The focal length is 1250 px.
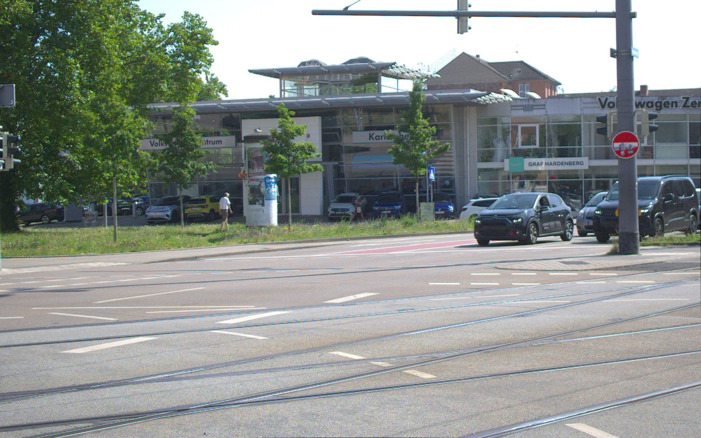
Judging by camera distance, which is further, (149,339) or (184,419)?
(149,339)

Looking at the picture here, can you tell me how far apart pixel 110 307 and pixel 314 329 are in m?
4.20

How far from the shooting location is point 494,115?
78.0 metres

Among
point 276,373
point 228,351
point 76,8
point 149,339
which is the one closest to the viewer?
point 276,373

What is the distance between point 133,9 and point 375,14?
22.2m

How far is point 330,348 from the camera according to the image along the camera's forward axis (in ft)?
41.6

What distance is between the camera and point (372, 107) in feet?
254

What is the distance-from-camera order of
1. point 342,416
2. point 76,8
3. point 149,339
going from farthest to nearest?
point 76,8
point 149,339
point 342,416

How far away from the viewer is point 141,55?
55760mm

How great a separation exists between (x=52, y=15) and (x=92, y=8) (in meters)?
2.34

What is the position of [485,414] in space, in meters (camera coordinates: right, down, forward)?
(0.96, 1.39, 8.75)

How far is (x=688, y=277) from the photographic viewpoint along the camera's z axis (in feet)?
70.6

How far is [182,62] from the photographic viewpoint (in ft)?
178

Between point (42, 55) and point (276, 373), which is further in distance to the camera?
point (42, 55)

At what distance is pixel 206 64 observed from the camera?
56198 mm

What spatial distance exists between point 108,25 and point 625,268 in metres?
32.7

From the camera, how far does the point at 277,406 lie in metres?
9.26

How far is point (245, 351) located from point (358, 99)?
6336 centimetres

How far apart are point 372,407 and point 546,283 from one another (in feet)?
39.5

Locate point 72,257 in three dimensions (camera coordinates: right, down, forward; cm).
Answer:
(-722, 112, 3277)

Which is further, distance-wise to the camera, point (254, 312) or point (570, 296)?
point (570, 296)

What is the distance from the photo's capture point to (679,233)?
107ft

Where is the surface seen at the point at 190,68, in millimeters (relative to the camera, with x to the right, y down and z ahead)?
(-7010, -6488, 55748)
